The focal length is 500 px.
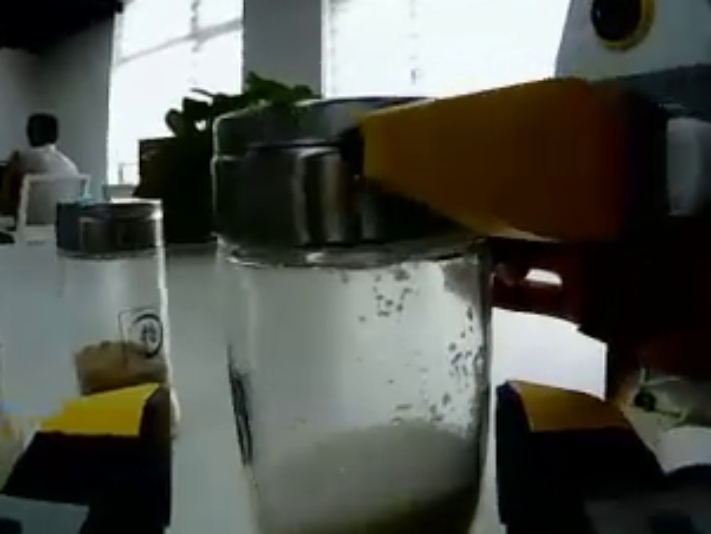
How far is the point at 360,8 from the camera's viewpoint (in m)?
2.533

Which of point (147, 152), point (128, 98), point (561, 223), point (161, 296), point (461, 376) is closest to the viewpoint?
point (561, 223)

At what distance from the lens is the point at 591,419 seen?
9.6 cm

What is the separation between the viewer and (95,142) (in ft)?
12.827

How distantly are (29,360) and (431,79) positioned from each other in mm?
2411

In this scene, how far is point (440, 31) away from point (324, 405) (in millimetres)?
2589

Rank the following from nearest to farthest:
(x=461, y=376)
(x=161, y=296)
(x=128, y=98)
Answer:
1. (x=461, y=376)
2. (x=161, y=296)
3. (x=128, y=98)

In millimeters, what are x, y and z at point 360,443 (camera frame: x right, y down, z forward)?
(1, 31, 83)

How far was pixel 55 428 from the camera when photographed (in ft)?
0.311

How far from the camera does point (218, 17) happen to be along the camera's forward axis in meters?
3.098

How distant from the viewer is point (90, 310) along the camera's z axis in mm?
200

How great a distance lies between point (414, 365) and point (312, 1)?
9.812ft

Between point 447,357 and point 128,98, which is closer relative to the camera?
point 447,357

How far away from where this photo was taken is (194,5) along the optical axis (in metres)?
3.208

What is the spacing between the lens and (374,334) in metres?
0.080

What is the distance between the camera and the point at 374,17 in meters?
2.498

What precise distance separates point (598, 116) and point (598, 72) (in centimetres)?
10.4

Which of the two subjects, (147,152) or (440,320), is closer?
(440,320)

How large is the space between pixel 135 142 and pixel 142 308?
398.6 centimetres

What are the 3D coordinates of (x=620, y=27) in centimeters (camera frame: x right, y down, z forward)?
(9.2, -7.6, 13.6)

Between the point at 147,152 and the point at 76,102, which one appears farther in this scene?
the point at 76,102

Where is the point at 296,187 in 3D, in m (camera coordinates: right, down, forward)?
(-0.009, -0.012, 0.074)

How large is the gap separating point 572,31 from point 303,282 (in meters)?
0.147
